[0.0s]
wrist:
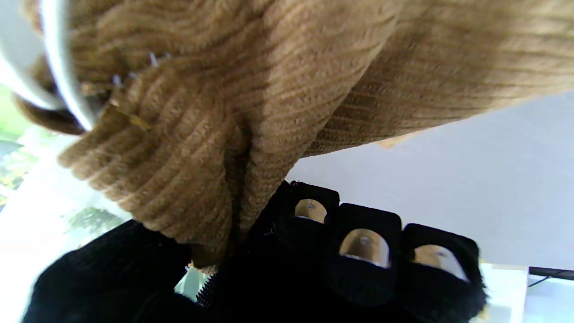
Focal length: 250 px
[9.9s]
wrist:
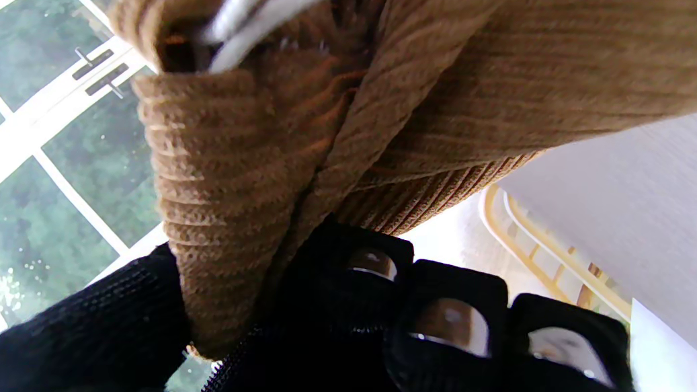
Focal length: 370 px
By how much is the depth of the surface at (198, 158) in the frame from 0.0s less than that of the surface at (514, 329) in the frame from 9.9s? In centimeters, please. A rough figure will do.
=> 3 cm
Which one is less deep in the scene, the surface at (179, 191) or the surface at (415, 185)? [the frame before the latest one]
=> The surface at (179, 191)
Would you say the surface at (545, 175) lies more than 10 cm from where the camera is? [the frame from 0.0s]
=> Yep
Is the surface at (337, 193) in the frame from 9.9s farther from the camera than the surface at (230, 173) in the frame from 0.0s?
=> Yep
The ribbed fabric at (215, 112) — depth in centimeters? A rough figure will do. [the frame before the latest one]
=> 6 cm
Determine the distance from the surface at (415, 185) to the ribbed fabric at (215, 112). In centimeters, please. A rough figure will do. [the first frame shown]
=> 32 cm
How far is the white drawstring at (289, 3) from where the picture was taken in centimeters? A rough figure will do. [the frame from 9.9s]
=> 8 cm
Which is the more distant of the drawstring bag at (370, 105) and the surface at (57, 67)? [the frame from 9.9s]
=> The surface at (57, 67)
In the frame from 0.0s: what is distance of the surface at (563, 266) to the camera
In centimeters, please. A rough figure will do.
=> 39 cm
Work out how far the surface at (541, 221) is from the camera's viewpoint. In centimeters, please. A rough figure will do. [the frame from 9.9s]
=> 48 cm
